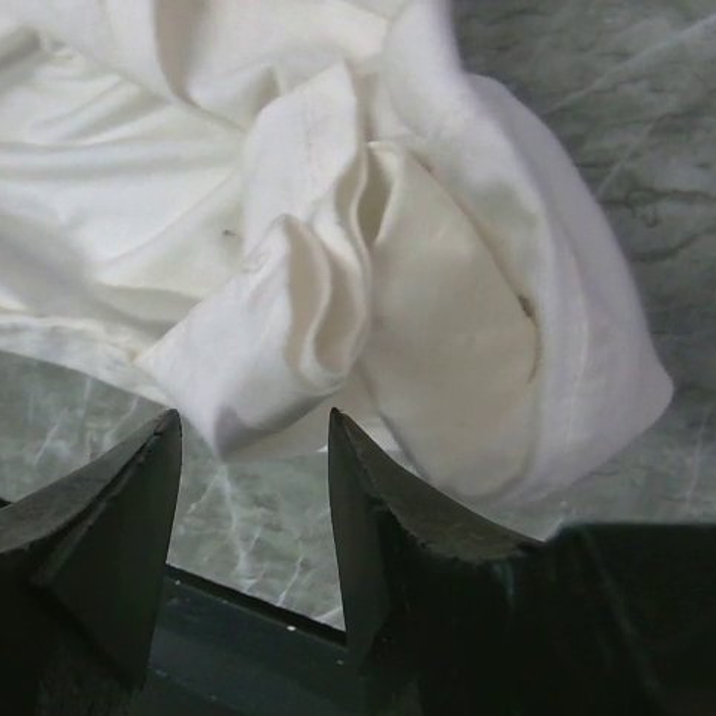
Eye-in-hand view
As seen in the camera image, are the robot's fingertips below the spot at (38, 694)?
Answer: no
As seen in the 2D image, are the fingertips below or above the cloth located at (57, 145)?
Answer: below
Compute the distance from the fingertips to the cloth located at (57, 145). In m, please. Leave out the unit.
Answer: 0.184
